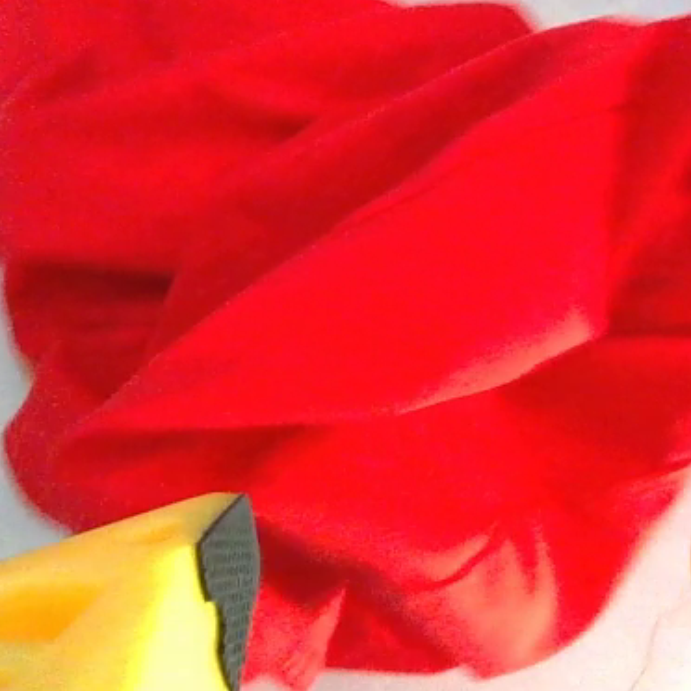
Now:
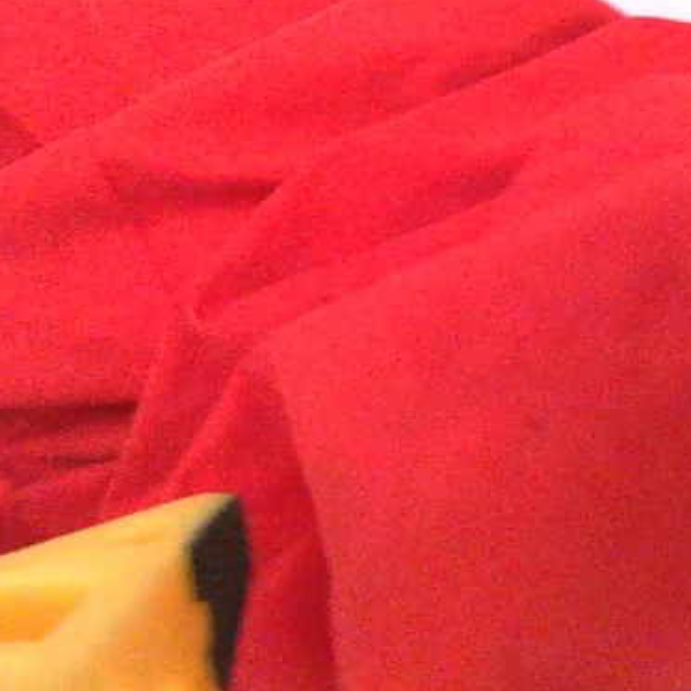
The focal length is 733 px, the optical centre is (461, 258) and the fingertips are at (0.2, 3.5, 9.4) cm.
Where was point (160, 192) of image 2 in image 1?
[223, 113]
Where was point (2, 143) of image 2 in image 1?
[100, 70]
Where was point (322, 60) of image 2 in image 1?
[349, 45]
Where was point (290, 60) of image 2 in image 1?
[325, 42]
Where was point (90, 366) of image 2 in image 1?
[145, 239]
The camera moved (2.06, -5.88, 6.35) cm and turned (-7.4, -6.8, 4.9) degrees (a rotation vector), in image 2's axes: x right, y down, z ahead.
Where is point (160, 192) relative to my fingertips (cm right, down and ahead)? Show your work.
Match in image 1: (223, 113)
Lens distortion: small
Corrected for the turn = (223, 113) rotated by (7.4, 6.8, -4.9) degrees = (295, 35)
Shift in y = 35 - 192 = -157 px
Pixels from centre = 35 - 258 = -223 px
Depth = (focal length * move down - pixels from centre * move ahead) / shift = (733 * (-5.88) - (-223) * 6.35) / (-157) = (-4310.04 - (-1416.05)) / (-157) = -2893.99 / (-157) = 18.4 cm
Right of the camera = (x - centre x) * depth / focal length = (160 - 461) * 18.4 / 733 = -7.6 cm
Down from the camera = (y - centre y) * depth / focal length = (192 - 258) * 18.4 / 733 = -1.7 cm
From the fingertips = (right, down, depth) - fingertips = (-7.6, -1.7, 18.4) - (0.2, 3.5, 9.4) = (-7.8, -5.2, 9.0) cm
Would the fingertips close on that exact spot? no
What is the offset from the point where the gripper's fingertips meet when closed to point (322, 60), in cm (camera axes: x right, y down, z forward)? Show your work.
Match in image 1: (349, 45)
Lens distortion: small
Corrected for the turn = (349, 45) rotated by (7.4, 6.8, -4.9) degrees = (411, -52)
Shift in y = -52 - 60 = -112 px
Pixels from centre = -52 - 258 = -310 px
Depth = (focal length * move down - pixels from centre * move ahead) / shift = (733 * (-5.88) - (-310) * 6.35) / (-112) = (-4310.04 - (-1968.5)) / (-112) = -2341.54 / (-112) = 20.9 cm
Right of the camera = (x - centre x) * depth / focal length = (322 - 461) * 20.9 / 733 = -4.0 cm
Down from the camera = (y - centre y) * depth / focal length = (60 - 258) * 20.9 / 733 = -5.6 cm
From the fingertips = (right, down, depth) - fingertips = (-4.0, -5.6, 20.9) - (0.2, 3.5, 9.4) = (-4.2, -9.1, 11.5) cm
Would the fingertips close on that exact spot? no
